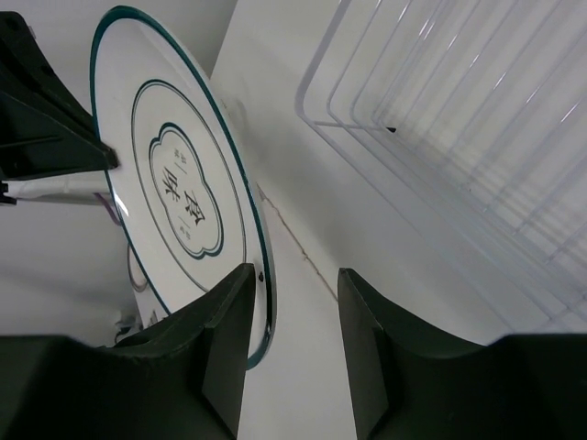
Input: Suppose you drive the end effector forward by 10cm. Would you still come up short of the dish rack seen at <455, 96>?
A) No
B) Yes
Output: B) Yes
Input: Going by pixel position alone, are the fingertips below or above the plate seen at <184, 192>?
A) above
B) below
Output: B) below
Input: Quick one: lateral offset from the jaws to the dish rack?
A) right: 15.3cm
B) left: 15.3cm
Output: A) right: 15.3cm
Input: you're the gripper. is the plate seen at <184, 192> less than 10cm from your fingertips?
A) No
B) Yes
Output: B) Yes
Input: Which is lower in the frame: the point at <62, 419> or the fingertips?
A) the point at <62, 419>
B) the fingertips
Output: A) the point at <62, 419>
